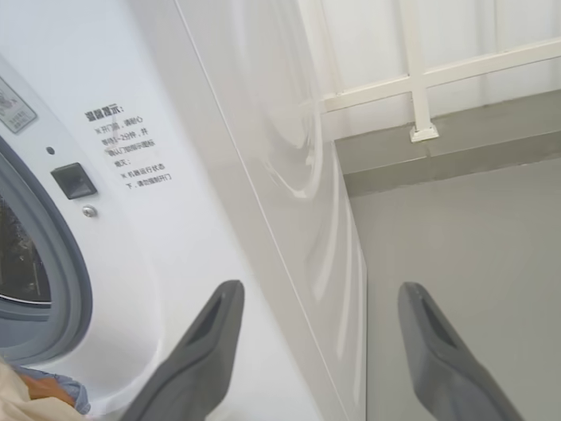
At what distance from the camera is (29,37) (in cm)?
20.4

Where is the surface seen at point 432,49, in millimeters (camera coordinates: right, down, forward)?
(398, -420, 1059)

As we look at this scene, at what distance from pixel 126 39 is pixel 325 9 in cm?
99.3

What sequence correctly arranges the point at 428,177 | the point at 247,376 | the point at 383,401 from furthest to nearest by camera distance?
the point at 428,177, the point at 383,401, the point at 247,376

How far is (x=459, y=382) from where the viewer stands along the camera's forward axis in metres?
0.070

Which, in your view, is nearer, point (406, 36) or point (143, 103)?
point (143, 103)

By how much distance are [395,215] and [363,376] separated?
19.64 inches

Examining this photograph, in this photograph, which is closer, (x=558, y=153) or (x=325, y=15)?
(x=558, y=153)

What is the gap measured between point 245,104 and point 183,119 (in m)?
0.093

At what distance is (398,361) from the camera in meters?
0.597

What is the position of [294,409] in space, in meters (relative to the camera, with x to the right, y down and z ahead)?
(0.011, 0.179, 0.333)

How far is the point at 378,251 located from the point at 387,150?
379 millimetres

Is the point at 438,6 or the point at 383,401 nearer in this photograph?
the point at 383,401

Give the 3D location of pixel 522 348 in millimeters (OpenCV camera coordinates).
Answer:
(362, 205, 541)

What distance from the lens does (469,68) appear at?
103.8cm

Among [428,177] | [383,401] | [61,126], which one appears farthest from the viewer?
[428,177]

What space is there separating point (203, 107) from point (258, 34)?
16.2 centimetres

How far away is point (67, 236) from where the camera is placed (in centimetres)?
29.9

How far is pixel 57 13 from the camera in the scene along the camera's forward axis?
0.196 meters

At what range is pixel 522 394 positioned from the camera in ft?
1.578

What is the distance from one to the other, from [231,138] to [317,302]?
192 millimetres

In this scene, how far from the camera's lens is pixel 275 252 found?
300 millimetres

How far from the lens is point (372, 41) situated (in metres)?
1.078
